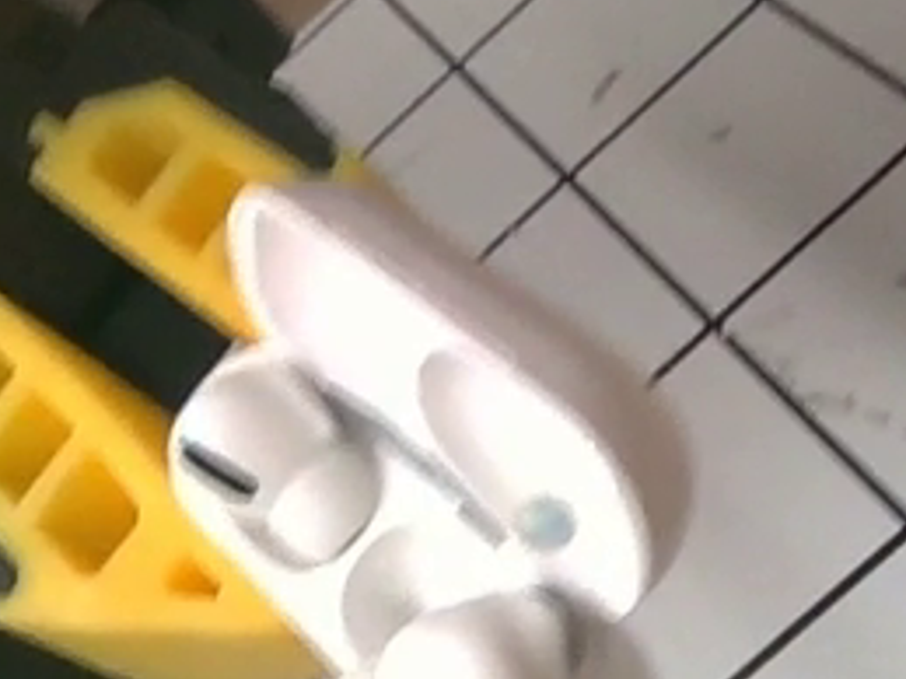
Operator: In a per-half count of items, which half's total, left or right, does the earbud @ x=274, y=453 add to?
Robot: left
Operator: Is a small leftward camera yaw a good way to centre the earbud @ x=274, y=453?
Robot: yes
